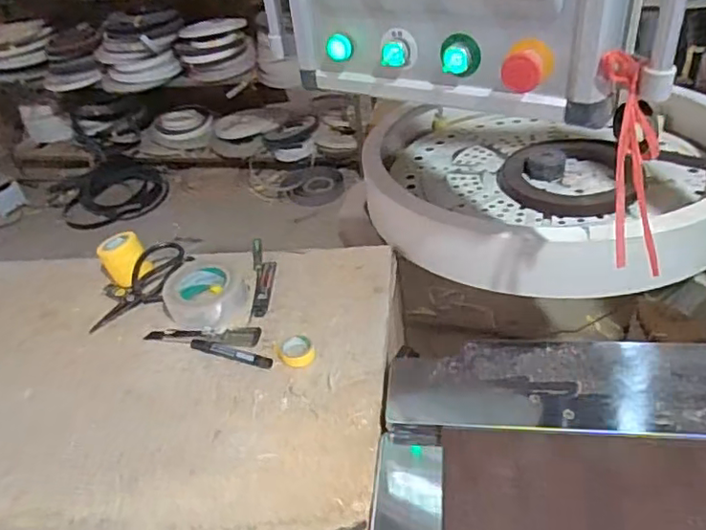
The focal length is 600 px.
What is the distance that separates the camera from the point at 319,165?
2.86 metres

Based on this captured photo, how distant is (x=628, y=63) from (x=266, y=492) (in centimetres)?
56.7

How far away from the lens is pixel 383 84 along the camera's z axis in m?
0.69

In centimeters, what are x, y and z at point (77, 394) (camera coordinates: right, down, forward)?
(-36.8, 17.3, 79.9)

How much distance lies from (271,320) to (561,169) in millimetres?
578

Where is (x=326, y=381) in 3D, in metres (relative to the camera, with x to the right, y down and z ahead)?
(-0.034, 0.150, 0.770)

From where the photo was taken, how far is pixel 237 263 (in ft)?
3.28

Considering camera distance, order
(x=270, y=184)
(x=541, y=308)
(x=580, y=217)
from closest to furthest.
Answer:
(x=580, y=217)
(x=541, y=308)
(x=270, y=184)

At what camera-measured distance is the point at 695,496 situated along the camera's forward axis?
579mm

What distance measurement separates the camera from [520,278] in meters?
0.86

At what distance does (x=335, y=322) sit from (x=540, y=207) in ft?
1.35

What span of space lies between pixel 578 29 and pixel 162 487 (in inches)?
25.16

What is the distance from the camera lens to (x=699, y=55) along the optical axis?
6.464 ft

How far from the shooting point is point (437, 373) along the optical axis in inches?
28.68

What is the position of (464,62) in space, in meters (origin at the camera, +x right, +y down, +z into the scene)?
(0.114, -0.206, 0.610)

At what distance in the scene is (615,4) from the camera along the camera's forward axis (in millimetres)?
522

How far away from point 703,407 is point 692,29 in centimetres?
174.0

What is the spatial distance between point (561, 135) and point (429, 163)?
0.28m

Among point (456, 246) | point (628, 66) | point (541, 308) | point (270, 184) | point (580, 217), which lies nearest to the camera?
point (628, 66)

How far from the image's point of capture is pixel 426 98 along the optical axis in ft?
2.18

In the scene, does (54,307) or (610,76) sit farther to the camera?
(54,307)

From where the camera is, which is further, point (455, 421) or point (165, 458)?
point (455, 421)
